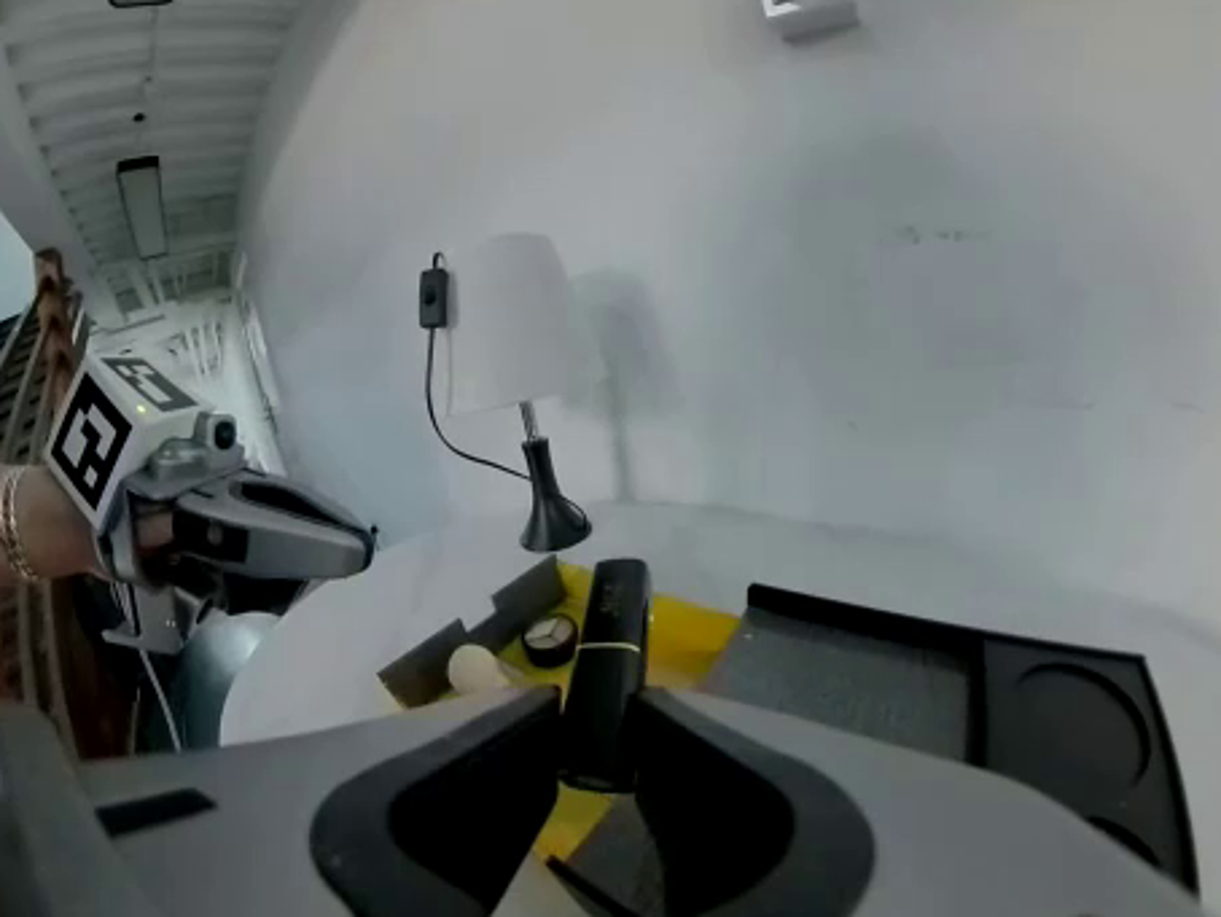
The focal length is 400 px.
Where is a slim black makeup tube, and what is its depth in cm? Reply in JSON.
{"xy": [611, 614], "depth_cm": 13.0}
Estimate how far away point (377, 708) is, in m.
0.293
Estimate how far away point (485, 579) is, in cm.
47.3
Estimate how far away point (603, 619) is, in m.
0.129
